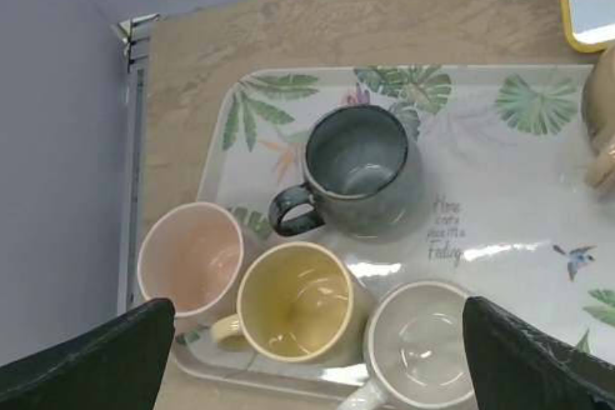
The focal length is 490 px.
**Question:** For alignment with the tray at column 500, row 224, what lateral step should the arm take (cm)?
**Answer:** Probably 14.0 centimetres right.

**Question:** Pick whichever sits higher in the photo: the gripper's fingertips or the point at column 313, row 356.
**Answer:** In the photo, the gripper's fingertips appear higher than the point at column 313, row 356.

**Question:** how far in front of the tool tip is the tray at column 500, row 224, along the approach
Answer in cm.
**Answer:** Approx. 19.2 centimetres.

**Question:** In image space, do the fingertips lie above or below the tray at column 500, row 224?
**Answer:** The fingertips appear below the tray at column 500, row 224 in the picture.

